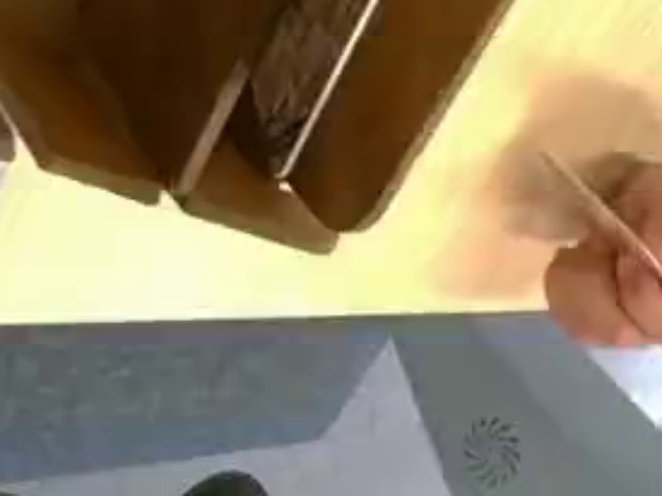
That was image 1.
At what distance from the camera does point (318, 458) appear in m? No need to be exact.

2.19 m, roughly.

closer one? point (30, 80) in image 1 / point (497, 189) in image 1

Closer: point (30, 80) in image 1

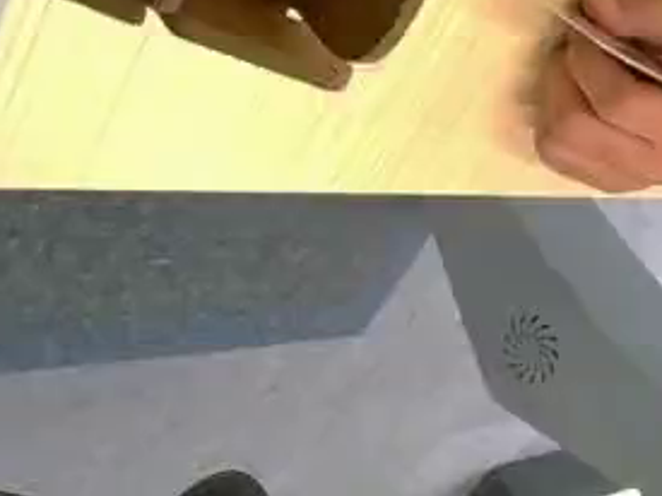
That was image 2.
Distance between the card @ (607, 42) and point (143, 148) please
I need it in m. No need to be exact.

About 0.19 m.

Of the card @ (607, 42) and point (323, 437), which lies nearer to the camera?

I'd say the card @ (607, 42).

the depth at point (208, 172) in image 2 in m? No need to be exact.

Close to 0.38 m.

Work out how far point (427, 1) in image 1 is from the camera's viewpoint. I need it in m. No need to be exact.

About 0.17 m.

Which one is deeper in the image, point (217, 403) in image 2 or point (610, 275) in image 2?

Point (217, 403) in image 2 is further away.

